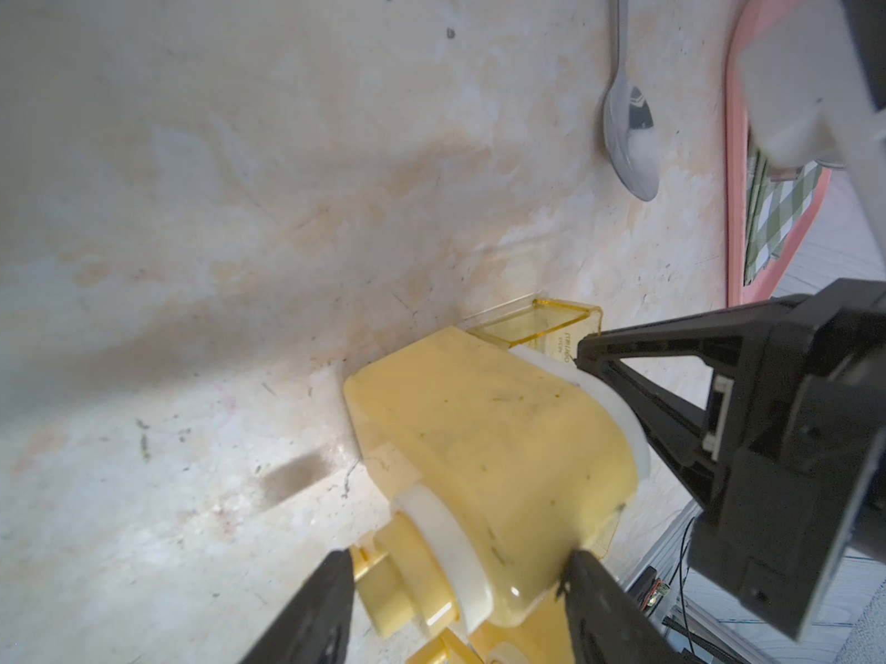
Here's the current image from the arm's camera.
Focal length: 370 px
To aim straight at the spoon near (632,146), how far up or down in the tool frame should the gripper travel? No need to be exact.
Answer: Shift 9 cm up to line up.
Approach-axis distance from fingertips to the spoon near (632,146), please. No need to be exact.
Answer: The spoon near (632,146) is 14 cm ahead.
My fingers vs the spoon near (632,146): how far apart, left to right? No need to be exact.
Answer: 9 cm right, more or less.
